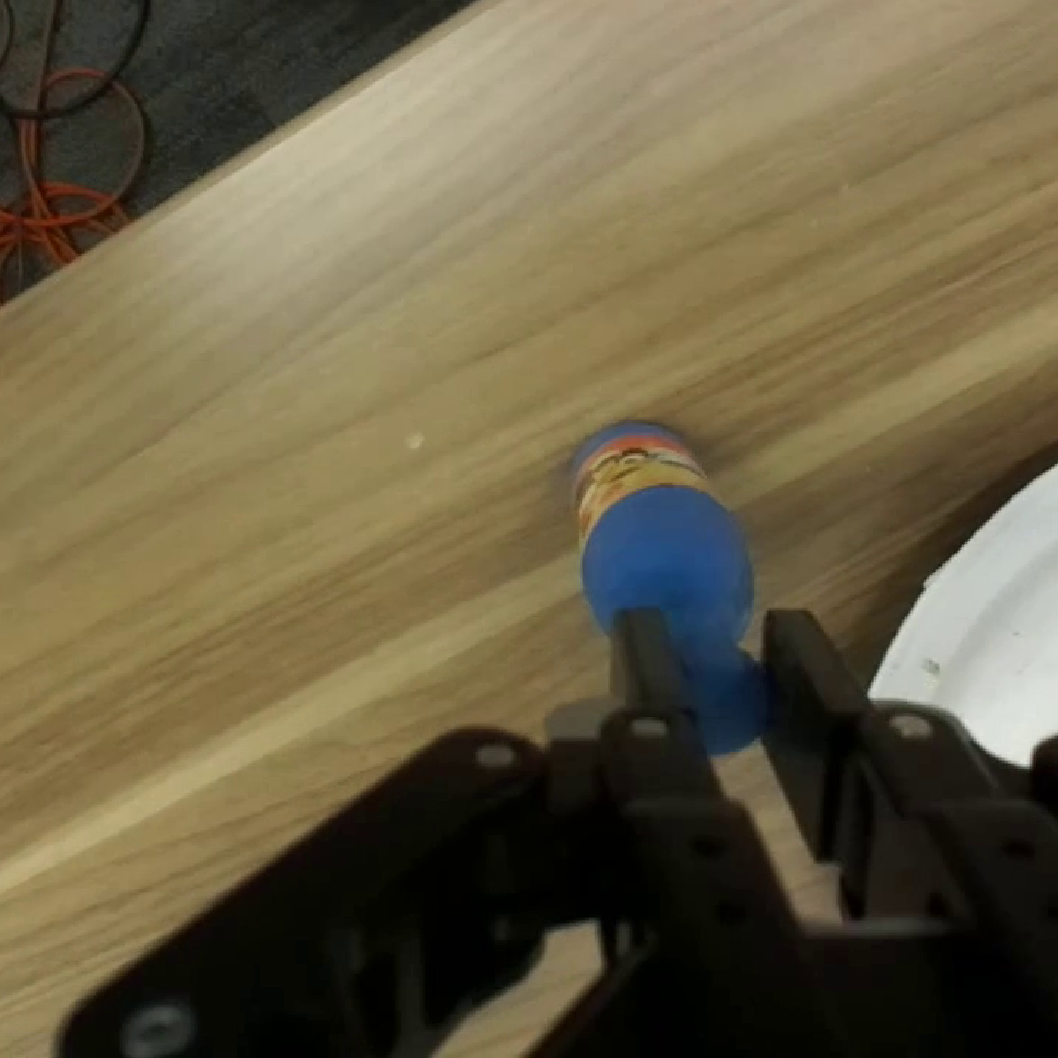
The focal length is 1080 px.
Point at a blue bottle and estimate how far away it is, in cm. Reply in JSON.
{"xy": [659, 534], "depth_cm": 19.5}
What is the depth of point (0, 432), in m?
0.261
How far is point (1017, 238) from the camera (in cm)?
24.5
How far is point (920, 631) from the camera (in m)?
0.259
